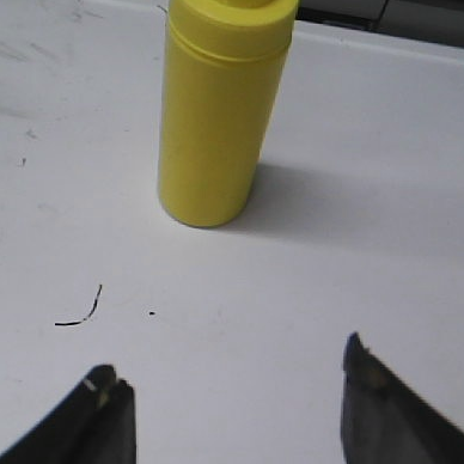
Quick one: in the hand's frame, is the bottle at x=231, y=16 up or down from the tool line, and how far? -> 2.9in up
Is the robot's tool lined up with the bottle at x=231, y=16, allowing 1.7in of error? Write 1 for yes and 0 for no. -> 0
